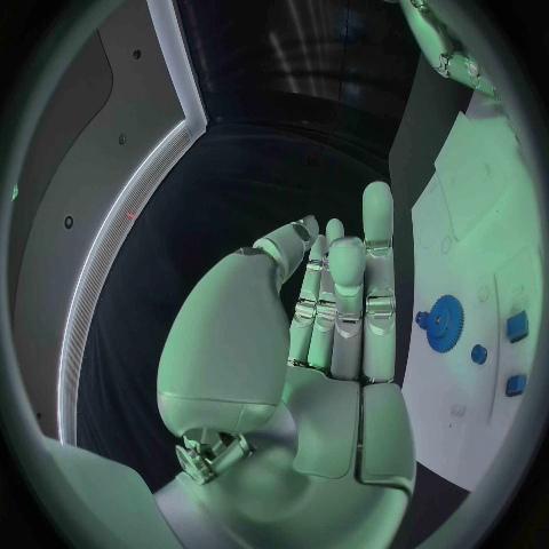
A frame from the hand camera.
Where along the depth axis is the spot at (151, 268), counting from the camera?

~72.8 centimeters

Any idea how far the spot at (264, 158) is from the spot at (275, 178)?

~18.5 centimeters

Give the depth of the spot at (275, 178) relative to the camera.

~78.8 centimeters

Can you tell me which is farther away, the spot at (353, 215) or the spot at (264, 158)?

The spot at (264, 158)

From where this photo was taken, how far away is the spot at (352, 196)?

~69.1 centimeters

